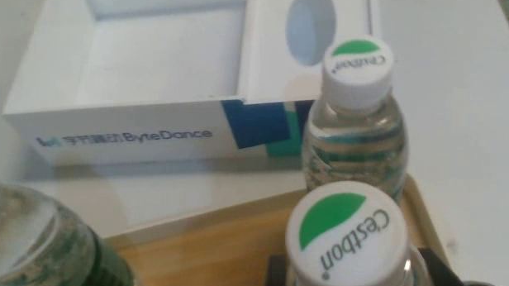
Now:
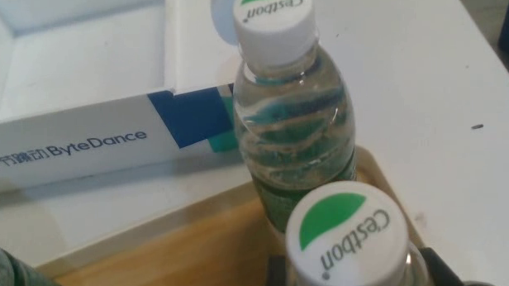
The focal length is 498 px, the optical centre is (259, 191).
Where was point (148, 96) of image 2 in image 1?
[221, 102]
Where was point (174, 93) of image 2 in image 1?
[244, 103]
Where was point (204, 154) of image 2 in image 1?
[259, 157]
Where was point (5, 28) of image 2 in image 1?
[90, 12]
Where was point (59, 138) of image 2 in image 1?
[135, 127]
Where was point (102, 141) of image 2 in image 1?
[171, 134]
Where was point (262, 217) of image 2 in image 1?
hidden
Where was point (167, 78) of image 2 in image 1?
[240, 88]
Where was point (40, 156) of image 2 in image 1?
[115, 140]
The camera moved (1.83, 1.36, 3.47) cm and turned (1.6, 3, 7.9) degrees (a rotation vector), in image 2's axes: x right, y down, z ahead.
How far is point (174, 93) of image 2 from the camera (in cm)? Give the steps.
In image 1: (244, 103)
Lens distortion: small
Without the rotation = (244, 103) rotated by (-1.6, -3, -7.9) degrees = (207, 122)
Parallax in x = 207 - 174 = 33 px
Pixels from centre = 207 - 259 = -52 px
Depth = (focal length * move right - pixels from centre * move ahead) / parallax = (498 * 1.83 - (-52) * 3.47) / 33 = (911.34 - (-180.44)) / 33 = 1091.78 / 33 = 33.1 cm
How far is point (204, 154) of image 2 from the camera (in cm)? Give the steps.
In image 1: (259, 157)
Lens distortion: small
Without the rotation = (259, 157) rotated by (-1.6, -3, -7.9) degrees = (229, 173)
Parallax in x = 229 - 204 = 25 px
Pixels from centre = 229 - 259 = -30 px
Depth = (focal length * move right - pixels from centre * move ahead) / parallax = (498 * 1.83 - (-30) * 3.47) / 25 = (911.34 - (-104.1)) / 25 = 1015.44 / 25 = 40.6 cm
